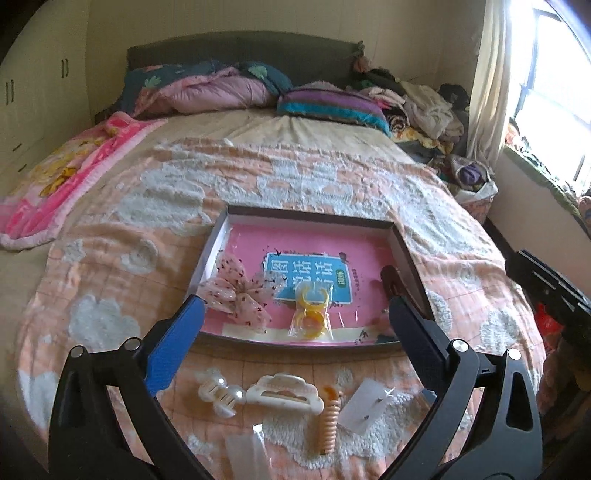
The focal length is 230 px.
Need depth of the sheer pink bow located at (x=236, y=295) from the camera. 0.256 m
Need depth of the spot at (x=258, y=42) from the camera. 1.374 m
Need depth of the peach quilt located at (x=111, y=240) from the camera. 0.306 m
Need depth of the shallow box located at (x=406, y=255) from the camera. 0.333 m
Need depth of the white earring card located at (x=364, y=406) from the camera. 0.190 m
